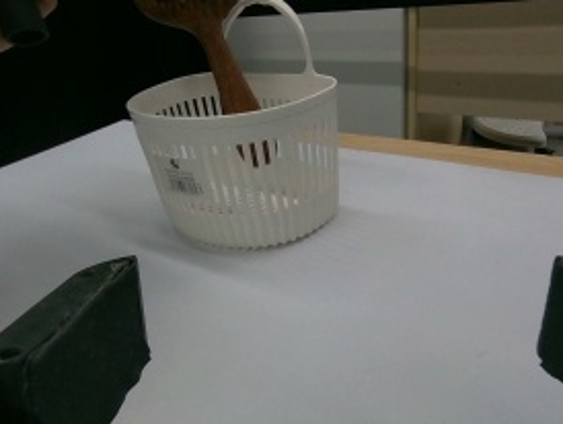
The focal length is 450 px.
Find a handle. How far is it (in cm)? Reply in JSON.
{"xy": [229, 64], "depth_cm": 32.7}
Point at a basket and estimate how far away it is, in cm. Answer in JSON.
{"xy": [241, 163], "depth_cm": 28.7}
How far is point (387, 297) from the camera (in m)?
0.268
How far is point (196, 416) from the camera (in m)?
0.210
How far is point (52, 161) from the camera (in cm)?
55.3
